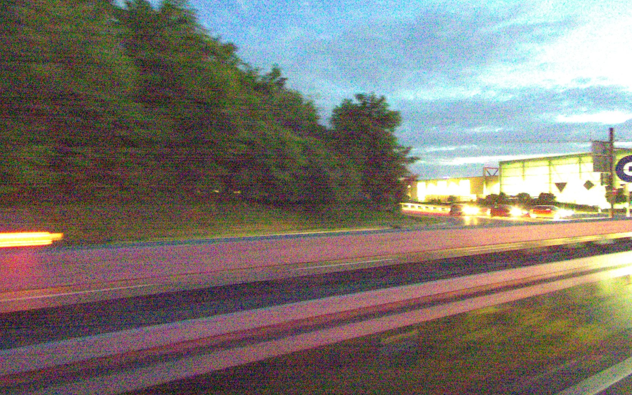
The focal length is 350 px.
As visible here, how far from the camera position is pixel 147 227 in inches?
655

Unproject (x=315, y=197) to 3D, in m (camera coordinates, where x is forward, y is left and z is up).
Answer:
(23.22, 0.00, 0.00)

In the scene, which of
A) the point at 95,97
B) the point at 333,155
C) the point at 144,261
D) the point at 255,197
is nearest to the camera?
the point at 144,261

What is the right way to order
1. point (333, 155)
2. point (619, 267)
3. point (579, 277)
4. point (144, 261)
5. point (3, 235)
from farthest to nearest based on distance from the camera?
1. point (333, 155)
2. point (144, 261)
3. point (3, 235)
4. point (619, 267)
5. point (579, 277)

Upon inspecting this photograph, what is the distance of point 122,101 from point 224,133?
485cm

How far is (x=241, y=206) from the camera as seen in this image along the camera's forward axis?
67.7 ft

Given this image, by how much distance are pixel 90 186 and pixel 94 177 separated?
918 millimetres

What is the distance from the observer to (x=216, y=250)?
11.9 metres

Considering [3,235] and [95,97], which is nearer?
[3,235]

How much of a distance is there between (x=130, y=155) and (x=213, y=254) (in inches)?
379

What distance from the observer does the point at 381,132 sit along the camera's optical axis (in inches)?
1116

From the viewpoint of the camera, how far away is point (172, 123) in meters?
19.0

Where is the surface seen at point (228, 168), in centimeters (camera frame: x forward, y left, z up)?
(2048, 506, 162)

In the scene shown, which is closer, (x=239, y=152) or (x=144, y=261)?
(x=144, y=261)

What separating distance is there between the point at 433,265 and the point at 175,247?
8901 mm

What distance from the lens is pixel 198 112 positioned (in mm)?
20472

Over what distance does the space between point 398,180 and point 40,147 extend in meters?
25.6

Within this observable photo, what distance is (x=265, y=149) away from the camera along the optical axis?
20.8 meters

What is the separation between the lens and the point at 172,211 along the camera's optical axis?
60.1 ft

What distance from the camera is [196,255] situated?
411 inches

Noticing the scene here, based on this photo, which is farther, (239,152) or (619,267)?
(239,152)

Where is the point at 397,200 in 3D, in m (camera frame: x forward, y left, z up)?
(33.07, -7.69, -0.27)

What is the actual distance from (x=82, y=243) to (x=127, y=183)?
1029 cm
